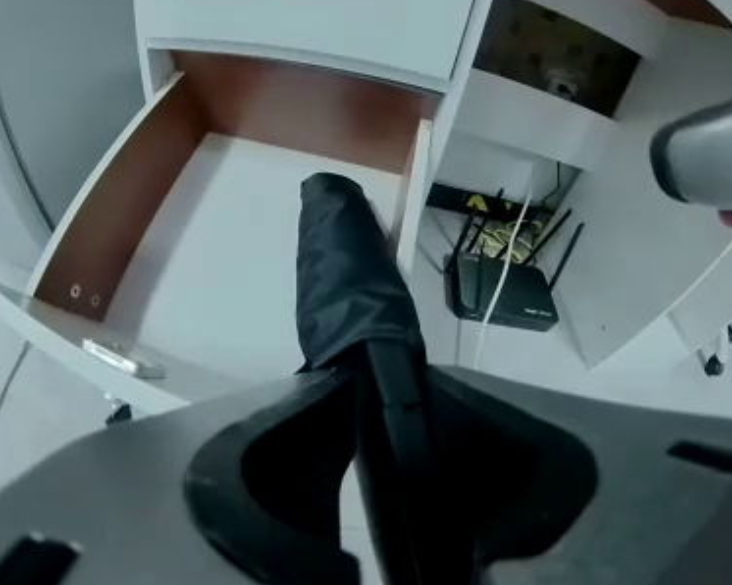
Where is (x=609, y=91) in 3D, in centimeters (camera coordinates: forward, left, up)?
(54.6, -68.7, 52.1)

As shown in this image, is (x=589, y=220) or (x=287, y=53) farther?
(x=589, y=220)

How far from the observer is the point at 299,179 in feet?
1.126

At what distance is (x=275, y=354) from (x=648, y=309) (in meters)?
0.659

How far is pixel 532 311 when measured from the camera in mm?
645

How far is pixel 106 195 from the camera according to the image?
0.731ft

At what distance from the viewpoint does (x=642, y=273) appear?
472 millimetres

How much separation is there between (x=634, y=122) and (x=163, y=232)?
941 millimetres

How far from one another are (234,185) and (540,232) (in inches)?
34.81

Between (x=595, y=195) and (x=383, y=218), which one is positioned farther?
(x=595, y=195)

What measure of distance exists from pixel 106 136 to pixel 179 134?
1.425 ft

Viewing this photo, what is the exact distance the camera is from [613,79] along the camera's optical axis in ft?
1.697

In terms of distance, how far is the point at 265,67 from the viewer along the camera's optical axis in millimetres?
236

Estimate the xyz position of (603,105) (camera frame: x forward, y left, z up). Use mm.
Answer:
(582, -684, 496)

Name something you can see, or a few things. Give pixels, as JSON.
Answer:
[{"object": "umbrella", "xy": [346, 291]}]

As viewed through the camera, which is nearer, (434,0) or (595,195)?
(434,0)

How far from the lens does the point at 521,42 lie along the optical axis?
1.699 ft

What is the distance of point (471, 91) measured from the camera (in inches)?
21.14
